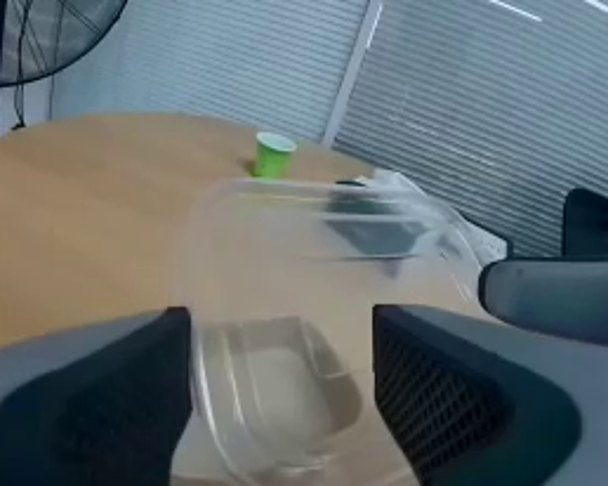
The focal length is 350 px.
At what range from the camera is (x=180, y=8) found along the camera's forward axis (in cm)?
86.9

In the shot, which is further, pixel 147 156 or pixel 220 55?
pixel 220 55

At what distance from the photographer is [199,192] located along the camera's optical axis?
52.4cm

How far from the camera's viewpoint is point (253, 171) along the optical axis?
0.653 m

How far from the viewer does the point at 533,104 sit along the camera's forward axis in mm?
831

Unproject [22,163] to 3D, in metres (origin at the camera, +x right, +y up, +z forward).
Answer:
(-0.393, 0.090, 0.406)

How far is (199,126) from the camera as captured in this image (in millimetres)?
746

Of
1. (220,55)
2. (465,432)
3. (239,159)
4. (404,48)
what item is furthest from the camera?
(220,55)

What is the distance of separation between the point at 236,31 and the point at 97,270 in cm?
83.6

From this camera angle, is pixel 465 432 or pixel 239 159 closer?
pixel 465 432

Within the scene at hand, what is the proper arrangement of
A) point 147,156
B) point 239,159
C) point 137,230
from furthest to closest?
point 239,159 → point 147,156 → point 137,230

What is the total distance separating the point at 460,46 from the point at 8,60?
128.3 cm

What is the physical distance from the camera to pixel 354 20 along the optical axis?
2.685 ft

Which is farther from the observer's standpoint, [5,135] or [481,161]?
[481,161]

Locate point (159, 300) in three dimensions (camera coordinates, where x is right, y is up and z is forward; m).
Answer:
(-0.140, -0.061, 0.342)

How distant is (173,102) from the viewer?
102.4cm

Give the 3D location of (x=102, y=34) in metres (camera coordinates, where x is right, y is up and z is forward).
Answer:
(-0.552, 0.542, 0.761)

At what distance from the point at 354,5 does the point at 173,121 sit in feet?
1.871

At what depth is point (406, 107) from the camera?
0.904 m

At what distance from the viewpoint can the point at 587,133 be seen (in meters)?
0.834

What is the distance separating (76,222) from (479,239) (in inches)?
27.86

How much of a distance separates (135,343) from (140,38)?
3.904 feet

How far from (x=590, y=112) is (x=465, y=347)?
1115 millimetres
